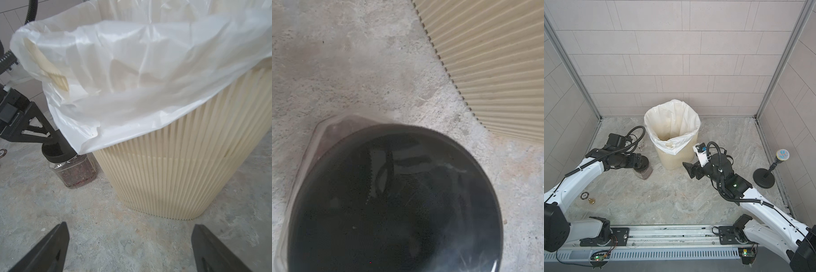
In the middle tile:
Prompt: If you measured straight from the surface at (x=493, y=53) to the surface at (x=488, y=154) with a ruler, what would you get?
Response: 9.8 cm

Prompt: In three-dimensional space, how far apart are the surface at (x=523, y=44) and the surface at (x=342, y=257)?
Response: 12.9 cm

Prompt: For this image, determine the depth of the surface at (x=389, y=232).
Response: 9.9 cm

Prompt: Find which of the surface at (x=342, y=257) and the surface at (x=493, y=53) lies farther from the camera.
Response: the surface at (x=493, y=53)

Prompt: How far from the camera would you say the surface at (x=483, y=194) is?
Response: 11.2 cm

